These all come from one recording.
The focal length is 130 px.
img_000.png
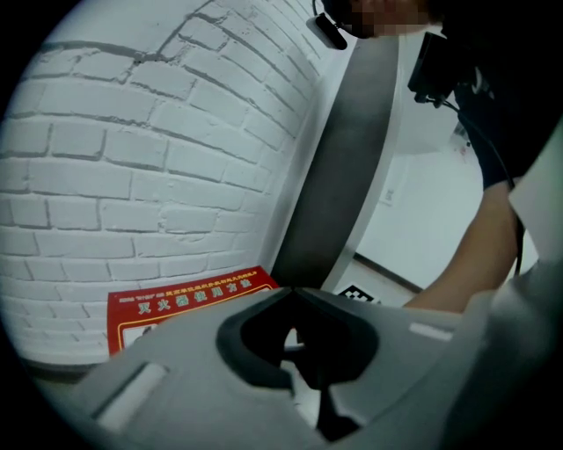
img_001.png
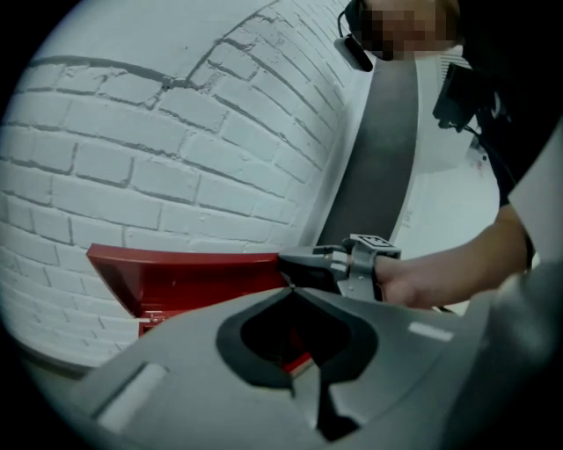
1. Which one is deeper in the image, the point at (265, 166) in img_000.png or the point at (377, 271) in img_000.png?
The point at (377, 271) in img_000.png.
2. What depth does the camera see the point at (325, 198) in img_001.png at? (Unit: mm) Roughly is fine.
414 mm.
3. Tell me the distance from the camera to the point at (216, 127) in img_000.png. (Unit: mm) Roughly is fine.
212 mm.
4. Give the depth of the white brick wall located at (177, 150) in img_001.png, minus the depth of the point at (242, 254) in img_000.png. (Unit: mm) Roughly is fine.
-257 mm.
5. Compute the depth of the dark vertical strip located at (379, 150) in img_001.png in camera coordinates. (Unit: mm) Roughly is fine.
325 mm.
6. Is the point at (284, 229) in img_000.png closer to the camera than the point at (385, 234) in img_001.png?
No.
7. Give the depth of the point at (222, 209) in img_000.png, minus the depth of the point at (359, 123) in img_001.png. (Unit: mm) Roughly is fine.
-54 mm.
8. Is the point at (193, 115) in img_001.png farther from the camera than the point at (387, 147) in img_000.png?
No.
